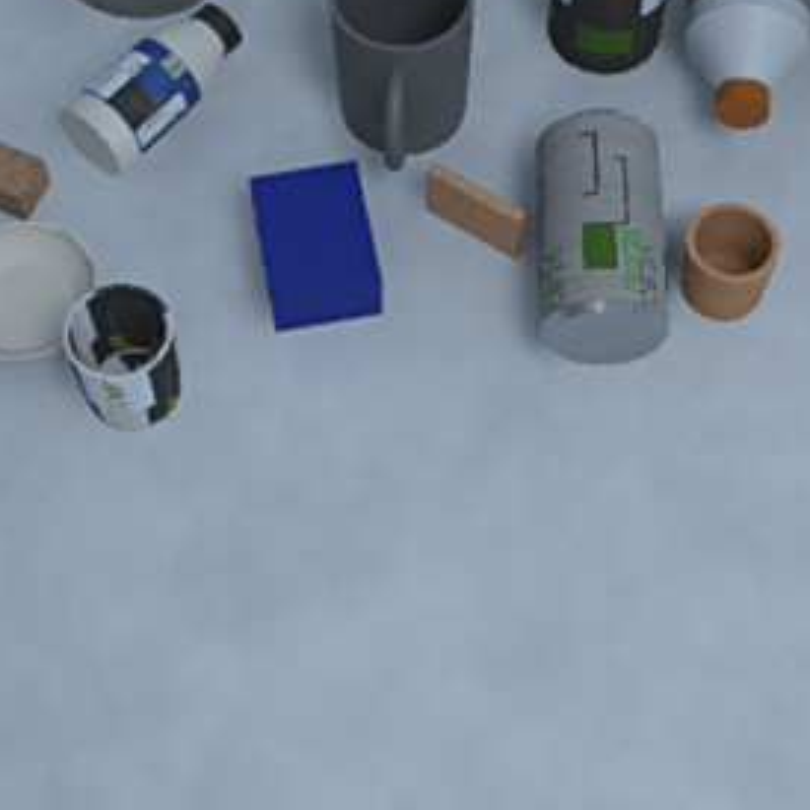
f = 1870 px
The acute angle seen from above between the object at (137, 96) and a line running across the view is 50°.
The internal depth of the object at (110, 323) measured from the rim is 6.2 centimeters.
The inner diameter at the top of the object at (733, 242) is 4.0 centimeters.
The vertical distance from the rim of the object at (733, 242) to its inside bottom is 4.2 centimeters.
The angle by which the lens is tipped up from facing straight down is 26°.
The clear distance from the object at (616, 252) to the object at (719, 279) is 1.0 centimeters.
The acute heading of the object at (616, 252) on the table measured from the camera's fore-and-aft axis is 2°.
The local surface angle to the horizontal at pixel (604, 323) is 88°.
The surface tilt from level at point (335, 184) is 0°.
